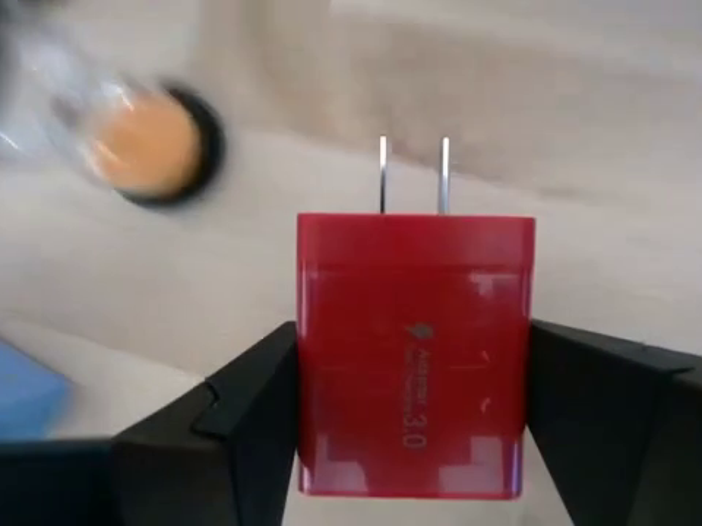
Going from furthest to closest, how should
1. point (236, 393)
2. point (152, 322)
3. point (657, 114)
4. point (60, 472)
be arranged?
point (152, 322) > point (657, 114) > point (236, 393) > point (60, 472)

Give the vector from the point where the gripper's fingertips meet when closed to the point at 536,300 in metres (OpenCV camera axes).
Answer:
(0.049, -0.005, 0.050)

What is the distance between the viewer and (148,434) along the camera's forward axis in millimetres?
58

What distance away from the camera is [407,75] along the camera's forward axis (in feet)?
0.544

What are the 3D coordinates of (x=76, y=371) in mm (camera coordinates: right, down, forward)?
(-107, 43, 189)

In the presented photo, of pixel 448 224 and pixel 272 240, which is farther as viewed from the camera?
pixel 272 240

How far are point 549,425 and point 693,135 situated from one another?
123 mm

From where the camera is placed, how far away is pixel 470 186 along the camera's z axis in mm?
162

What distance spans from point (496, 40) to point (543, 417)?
0.129 m

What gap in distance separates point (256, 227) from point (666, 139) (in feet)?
0.469

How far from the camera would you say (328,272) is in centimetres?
8.7

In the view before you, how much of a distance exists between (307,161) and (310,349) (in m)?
0.099

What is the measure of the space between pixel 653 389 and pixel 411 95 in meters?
0.129

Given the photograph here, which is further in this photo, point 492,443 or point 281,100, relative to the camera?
point 281,100

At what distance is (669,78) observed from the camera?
0.496 feet

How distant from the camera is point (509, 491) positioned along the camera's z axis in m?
0.086

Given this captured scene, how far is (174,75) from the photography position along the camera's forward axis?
0.592 feet

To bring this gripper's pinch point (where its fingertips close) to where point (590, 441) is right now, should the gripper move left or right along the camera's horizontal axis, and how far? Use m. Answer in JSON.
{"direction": "right", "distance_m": 0.023}

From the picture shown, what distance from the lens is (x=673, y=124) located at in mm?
151

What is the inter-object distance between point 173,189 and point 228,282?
0.038 metres

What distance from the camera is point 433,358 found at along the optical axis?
0.086 m

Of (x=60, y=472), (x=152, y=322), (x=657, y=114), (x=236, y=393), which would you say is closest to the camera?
(x=60, y=472)

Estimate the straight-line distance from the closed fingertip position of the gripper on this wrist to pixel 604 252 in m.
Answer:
0.087

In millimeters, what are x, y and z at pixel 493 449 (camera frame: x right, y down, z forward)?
(26, 34, 86)

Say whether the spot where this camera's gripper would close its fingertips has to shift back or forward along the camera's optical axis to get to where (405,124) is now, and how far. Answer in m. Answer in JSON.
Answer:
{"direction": "forward", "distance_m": 0.057}

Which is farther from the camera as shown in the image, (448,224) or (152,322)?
(152,322)

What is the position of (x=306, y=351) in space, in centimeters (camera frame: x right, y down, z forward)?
(-0.8, 1.6, 8.9)
